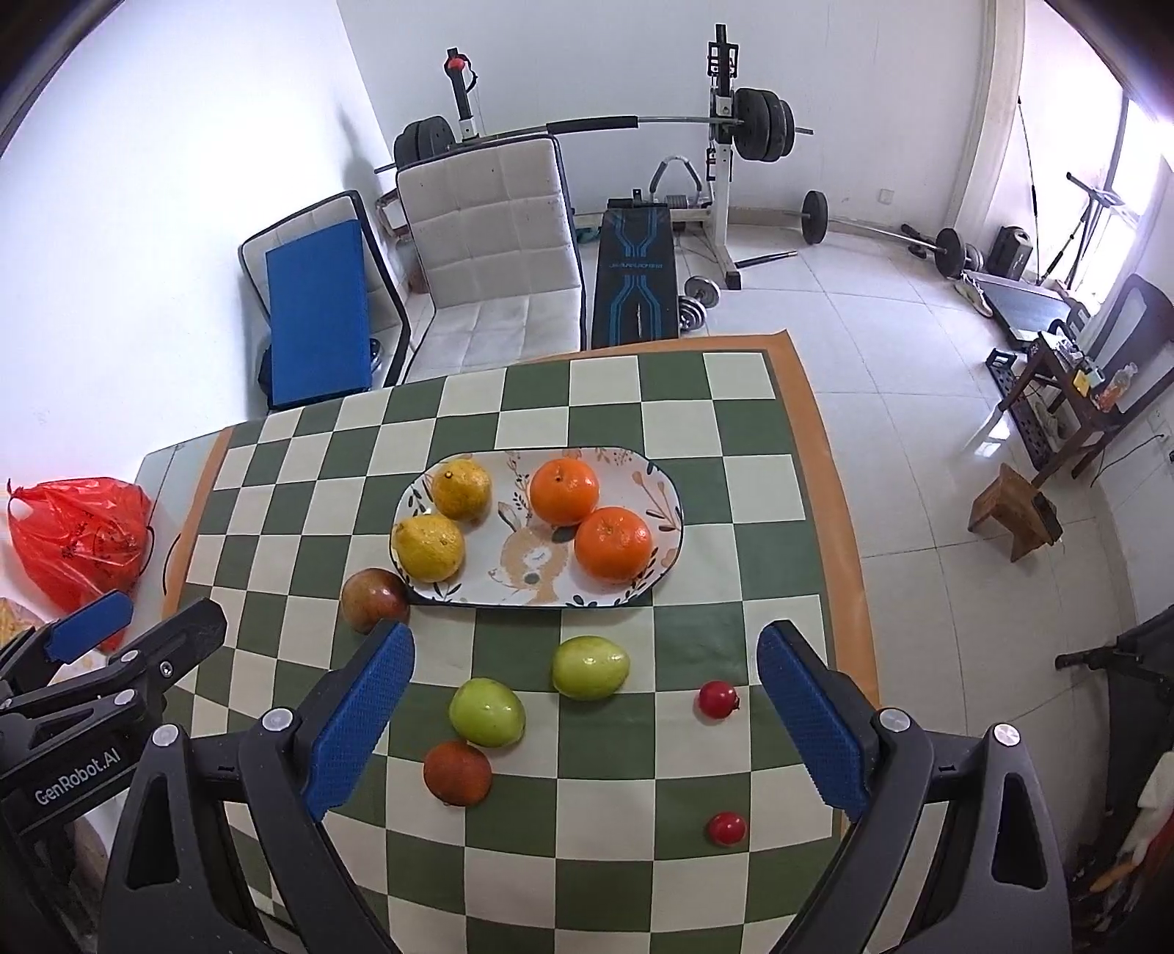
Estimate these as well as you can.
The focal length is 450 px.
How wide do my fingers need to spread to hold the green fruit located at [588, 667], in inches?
Best guess: 2.3 inches.

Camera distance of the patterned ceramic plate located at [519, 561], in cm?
The patterned ceramic plate located at [519, 561] sits about 40.6 centimeters away.

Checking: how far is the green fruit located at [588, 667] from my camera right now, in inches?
Maybe 12.5 inches.

